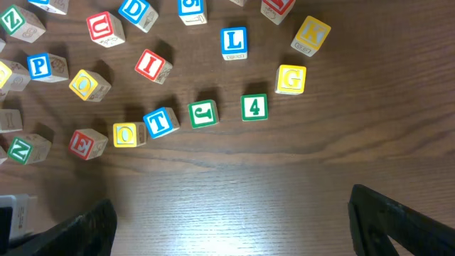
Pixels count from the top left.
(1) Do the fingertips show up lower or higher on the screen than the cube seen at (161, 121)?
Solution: The fingertips are lower in the image.
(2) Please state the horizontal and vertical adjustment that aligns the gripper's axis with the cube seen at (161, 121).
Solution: It's 7.8 cm left and 4.0 cm down in the gripper's frame.
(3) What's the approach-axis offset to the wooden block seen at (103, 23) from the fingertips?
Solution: Around 23.7 cm to go.
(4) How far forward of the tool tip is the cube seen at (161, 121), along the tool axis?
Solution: 18.6 cm in the pointing direction.
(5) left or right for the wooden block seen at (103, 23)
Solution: left
